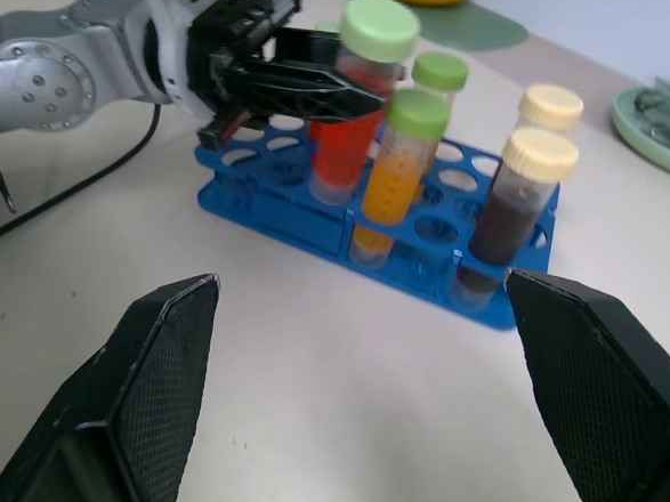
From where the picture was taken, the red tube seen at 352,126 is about 24 centimeters away.
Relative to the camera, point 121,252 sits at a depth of 29 centimeters.
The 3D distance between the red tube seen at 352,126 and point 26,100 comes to 18 centimeters.
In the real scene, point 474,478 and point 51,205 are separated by 31 centimeters, point to point.
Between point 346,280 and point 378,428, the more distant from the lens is point 346,280.
